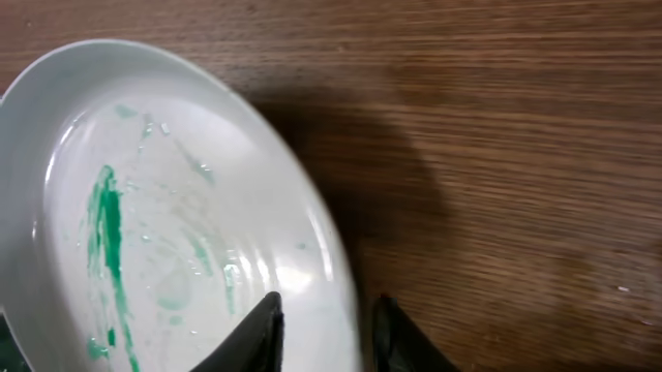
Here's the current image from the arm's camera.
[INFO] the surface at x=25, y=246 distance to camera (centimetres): 16.1
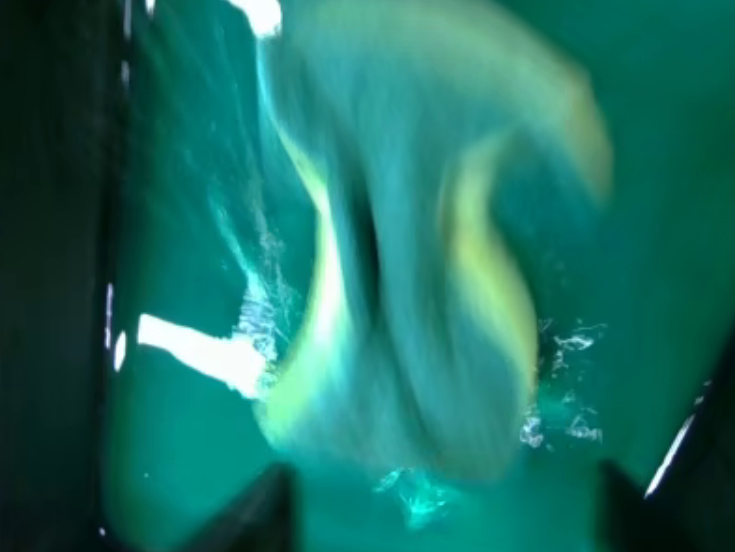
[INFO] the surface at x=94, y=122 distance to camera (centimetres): 15.3
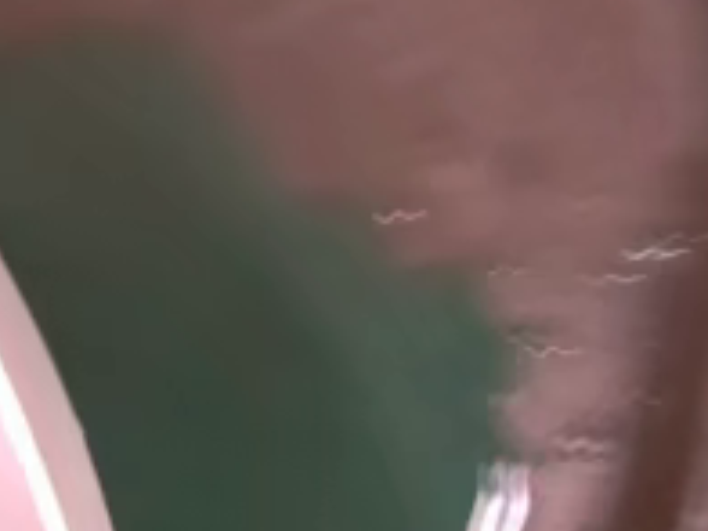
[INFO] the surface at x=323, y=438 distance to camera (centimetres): 21.5
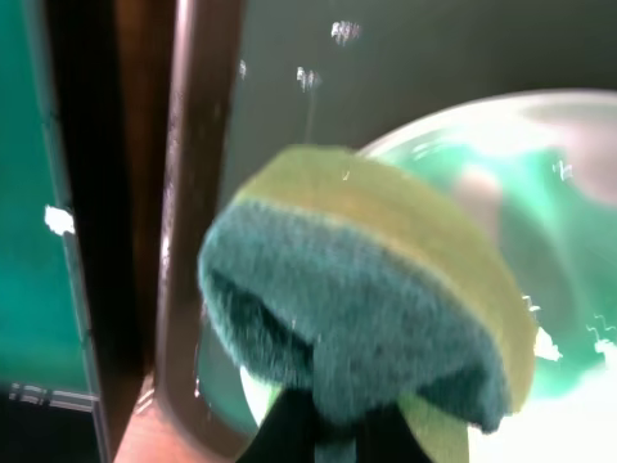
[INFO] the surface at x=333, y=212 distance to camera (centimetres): 7.1
